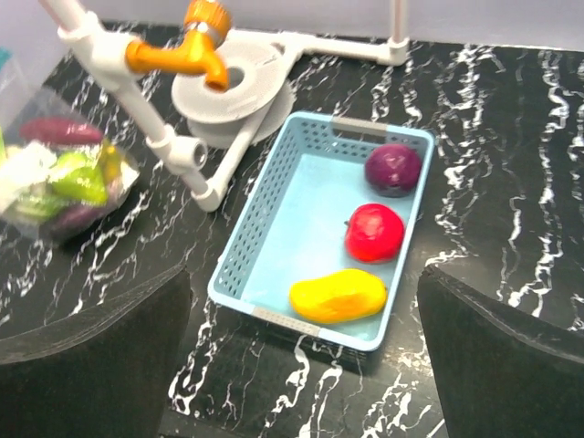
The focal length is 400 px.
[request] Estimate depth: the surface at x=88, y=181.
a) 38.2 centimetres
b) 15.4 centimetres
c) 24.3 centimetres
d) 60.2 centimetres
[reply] d)
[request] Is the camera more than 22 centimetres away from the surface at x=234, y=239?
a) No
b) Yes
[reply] b)
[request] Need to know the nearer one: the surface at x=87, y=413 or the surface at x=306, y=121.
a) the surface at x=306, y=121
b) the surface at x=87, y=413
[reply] b)
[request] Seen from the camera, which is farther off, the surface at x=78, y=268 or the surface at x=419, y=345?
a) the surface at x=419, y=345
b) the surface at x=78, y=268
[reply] b)
